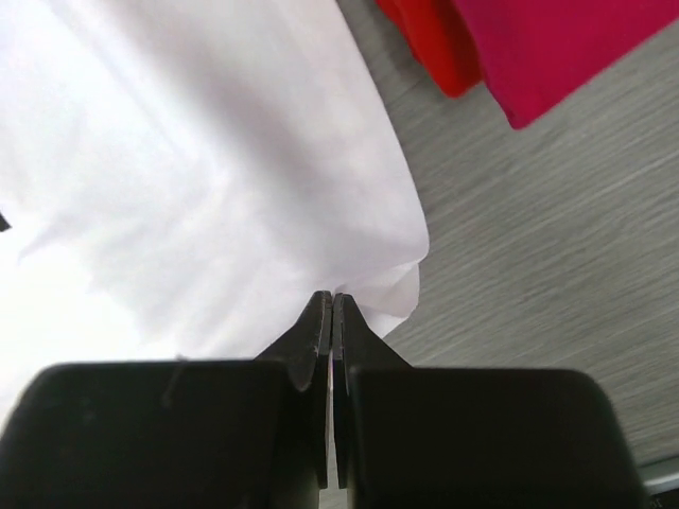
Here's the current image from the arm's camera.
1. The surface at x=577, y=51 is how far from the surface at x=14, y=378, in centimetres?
~33.9 centimetres
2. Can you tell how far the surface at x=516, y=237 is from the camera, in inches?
~7.2 inches
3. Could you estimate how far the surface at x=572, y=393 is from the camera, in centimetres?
~3.4 centimetres
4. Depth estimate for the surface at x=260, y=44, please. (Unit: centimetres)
~16.2 centimetres
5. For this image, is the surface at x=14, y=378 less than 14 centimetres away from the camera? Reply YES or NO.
NO
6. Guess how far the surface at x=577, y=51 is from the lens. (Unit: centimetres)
~9.9 centimetres
